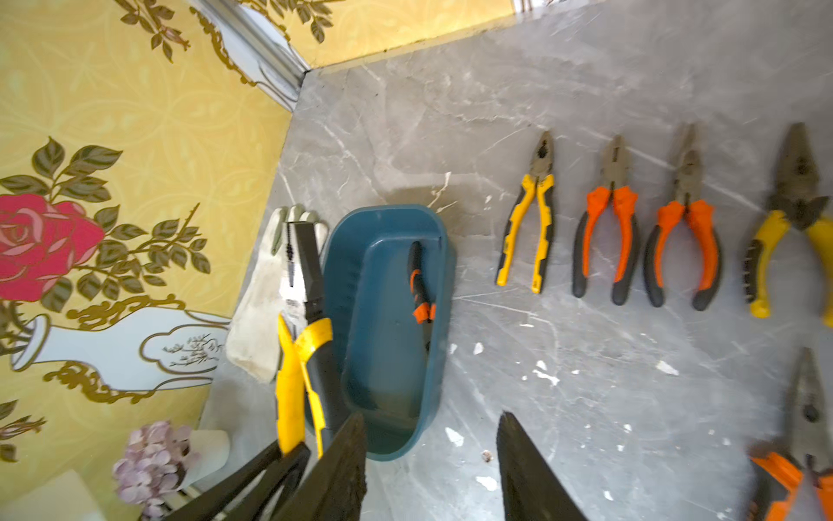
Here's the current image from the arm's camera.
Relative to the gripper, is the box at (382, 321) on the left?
Yep.
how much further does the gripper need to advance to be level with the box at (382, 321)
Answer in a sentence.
Along where the gripper points, the separation between its tips and the box at (382, 321) is 0.24 m.
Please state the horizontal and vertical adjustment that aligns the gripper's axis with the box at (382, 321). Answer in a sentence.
In the end effector's frame, pointing the fingers straight at the box at (382, 321) calls for a shift of 0.06 m to the left and 0.15 m down.
